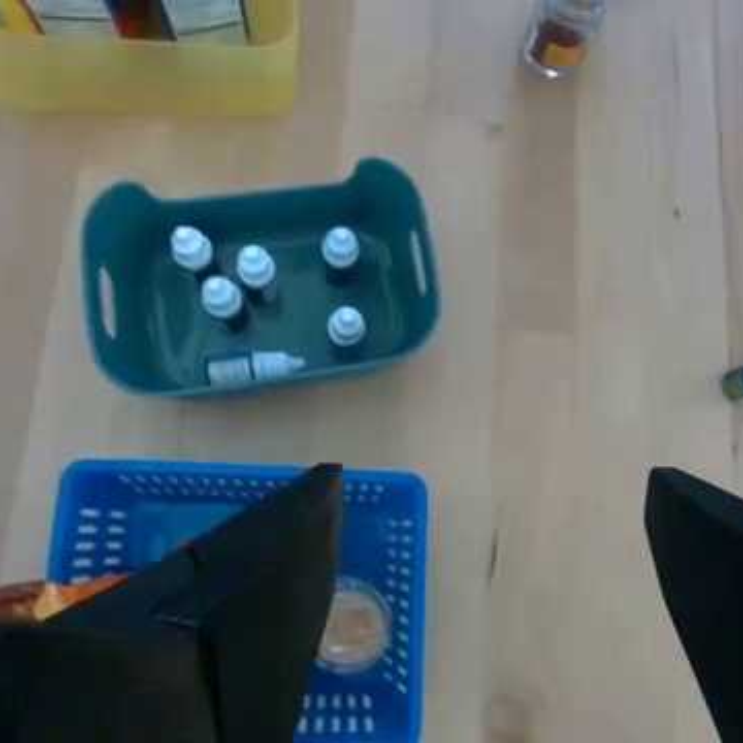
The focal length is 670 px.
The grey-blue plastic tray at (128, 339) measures 9.7 centimetres across.
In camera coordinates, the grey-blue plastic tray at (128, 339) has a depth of 31.9 centimetres.
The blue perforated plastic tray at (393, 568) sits 31.8 centimetres from the camera.
